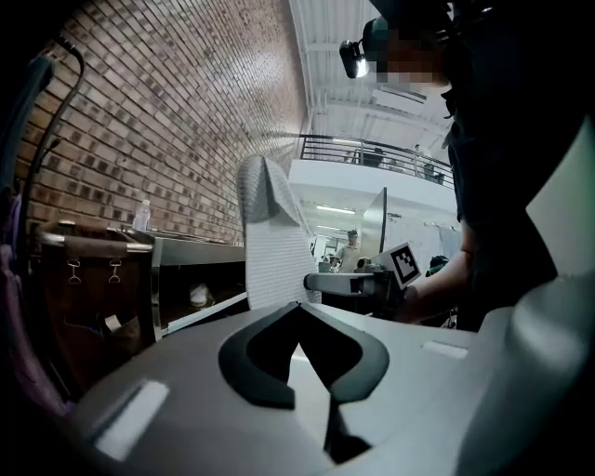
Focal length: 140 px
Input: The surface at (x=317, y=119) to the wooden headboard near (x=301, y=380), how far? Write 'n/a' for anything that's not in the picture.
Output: n/a
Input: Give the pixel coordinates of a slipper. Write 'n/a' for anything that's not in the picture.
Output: (x=271, y=243)
